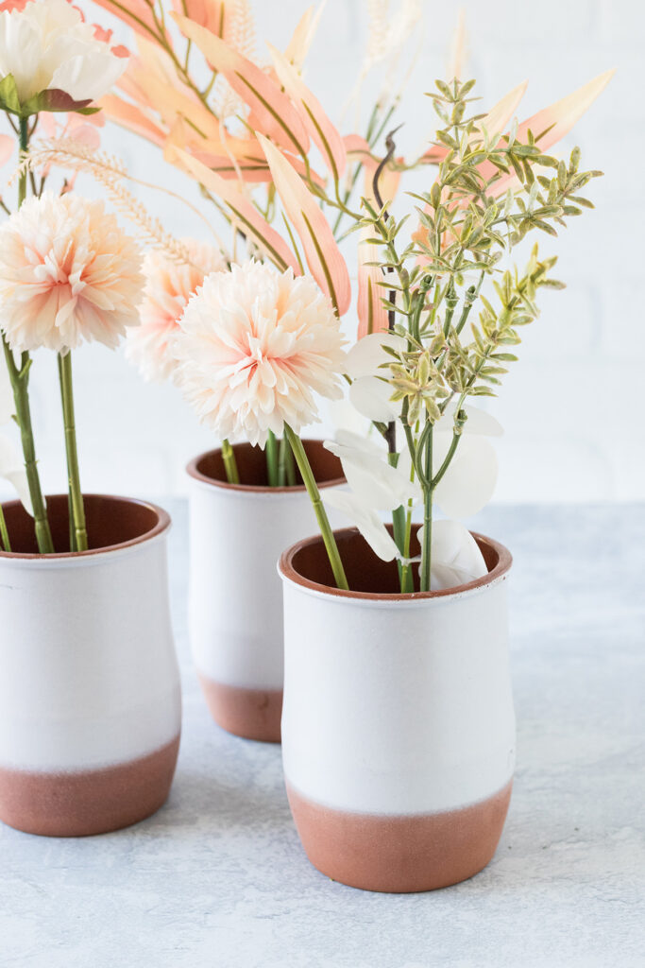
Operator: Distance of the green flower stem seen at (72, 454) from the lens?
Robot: Approx. 75.7cm.
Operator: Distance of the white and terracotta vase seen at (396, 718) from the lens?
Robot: Approx. 69.2cm.
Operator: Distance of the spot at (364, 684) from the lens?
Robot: Approx. 69.2cm.
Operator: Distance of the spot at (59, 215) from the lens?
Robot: Approx. 69.8cm.
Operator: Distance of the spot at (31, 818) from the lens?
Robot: Approx. 75.9cm.
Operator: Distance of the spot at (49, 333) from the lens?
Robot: Approx. 69.4cm.
